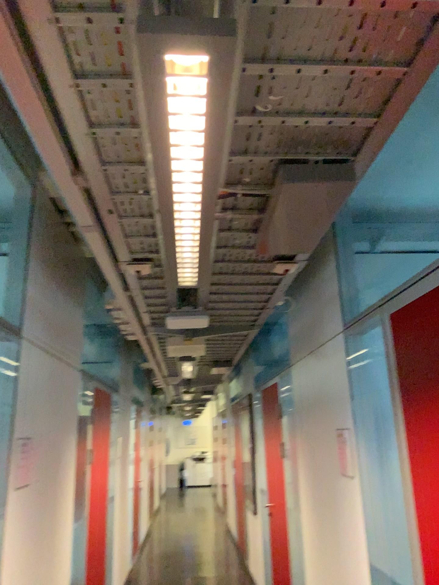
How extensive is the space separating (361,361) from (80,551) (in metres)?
2.33

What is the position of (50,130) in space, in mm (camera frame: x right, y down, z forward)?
(-380, -352, 1102)

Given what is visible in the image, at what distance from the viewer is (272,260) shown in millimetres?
1921

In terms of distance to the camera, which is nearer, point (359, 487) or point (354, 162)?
point (354, 162)

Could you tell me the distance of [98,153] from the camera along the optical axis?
1.14 meters

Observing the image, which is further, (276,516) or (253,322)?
(276,516)

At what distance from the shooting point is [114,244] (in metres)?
1.72

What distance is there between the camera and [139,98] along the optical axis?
3.09 feet

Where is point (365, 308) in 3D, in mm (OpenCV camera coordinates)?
(664, 100, 2203)

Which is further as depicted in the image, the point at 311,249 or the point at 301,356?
the point at 301,356

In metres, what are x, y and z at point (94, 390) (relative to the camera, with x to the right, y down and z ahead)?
(-0.97, 0.81, 3.79)

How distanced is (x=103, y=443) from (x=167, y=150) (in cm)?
354

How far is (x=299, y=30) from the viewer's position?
2.69 ft

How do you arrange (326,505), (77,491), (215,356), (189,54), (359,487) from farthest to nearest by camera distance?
(215,356)
(77,491)
(326,505)
(359,487)
(189,54)

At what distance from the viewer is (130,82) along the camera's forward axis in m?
0.93

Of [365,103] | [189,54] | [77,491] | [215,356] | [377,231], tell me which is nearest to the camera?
[189,54]

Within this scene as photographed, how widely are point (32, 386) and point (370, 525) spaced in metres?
1.63

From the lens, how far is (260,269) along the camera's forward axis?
2035mm

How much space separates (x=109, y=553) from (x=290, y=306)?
8.90 ft

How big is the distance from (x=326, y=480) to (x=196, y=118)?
2.34m

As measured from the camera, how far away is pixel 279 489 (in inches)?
167

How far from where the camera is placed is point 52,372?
2.60m

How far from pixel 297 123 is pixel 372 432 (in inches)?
61.1
